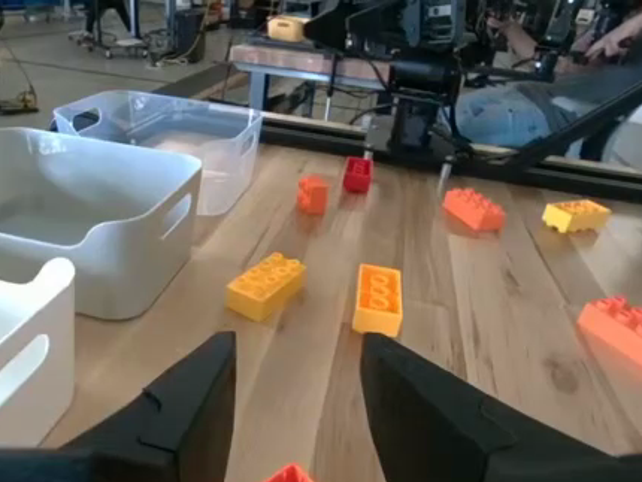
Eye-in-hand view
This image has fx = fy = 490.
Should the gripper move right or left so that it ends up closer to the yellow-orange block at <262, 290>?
left
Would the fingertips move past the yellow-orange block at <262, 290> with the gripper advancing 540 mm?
yes
